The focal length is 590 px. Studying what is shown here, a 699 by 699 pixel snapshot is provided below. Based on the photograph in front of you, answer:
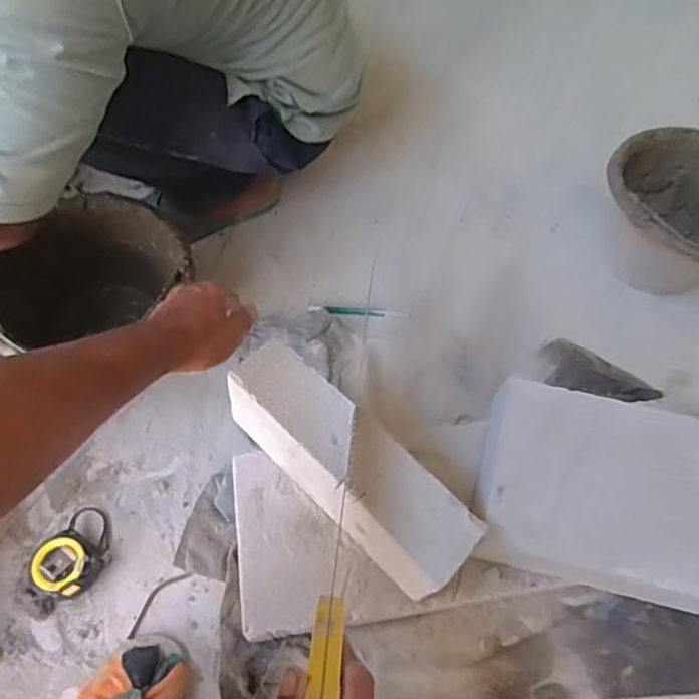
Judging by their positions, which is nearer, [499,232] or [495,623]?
[495,623]

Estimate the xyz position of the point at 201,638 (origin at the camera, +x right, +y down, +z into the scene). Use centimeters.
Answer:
(-16.9, 33.0, 67.7)

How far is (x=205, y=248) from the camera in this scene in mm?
937

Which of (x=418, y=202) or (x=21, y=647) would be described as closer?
(x=21, y=647)

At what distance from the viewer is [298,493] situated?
0.68m

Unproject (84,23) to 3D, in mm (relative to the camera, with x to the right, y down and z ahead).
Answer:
(-227, -279, 508)

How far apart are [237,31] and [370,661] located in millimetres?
714

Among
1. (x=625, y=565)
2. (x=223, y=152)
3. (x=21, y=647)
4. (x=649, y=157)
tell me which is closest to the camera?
(x=625, y=565)

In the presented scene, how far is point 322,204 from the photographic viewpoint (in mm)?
996

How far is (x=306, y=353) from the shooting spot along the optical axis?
85.4cm

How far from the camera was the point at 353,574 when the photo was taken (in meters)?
0.64

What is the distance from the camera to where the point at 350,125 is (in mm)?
1089

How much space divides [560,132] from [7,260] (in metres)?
0.94

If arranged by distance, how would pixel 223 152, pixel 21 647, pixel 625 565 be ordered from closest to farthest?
pixel 625 565
pixel 21 647
pixel 223 152

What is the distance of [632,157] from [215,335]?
71.3 centimetres

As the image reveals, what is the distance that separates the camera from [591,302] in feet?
3.00

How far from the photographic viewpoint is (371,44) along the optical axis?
3.838 ft

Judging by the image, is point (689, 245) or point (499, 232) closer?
point (689, 245)

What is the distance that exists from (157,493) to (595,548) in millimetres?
517

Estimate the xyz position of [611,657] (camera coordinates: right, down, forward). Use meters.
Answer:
(0.299, 0.352, 0.677)

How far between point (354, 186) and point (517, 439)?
559 millimetres

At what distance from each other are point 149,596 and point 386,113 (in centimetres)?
88.3

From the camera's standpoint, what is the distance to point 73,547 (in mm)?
680
